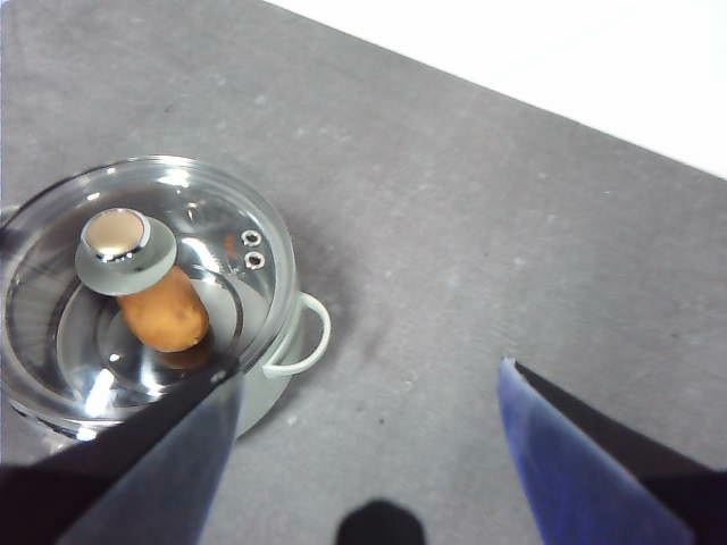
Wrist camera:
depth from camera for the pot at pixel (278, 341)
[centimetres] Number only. 39.3
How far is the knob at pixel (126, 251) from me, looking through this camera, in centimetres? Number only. 34.9
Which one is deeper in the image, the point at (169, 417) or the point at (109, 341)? point at (109, 341)
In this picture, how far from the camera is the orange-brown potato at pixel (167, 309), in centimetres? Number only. 42.1
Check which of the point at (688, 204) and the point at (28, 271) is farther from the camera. point at (688, 204)
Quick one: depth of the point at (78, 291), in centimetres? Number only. 46.9
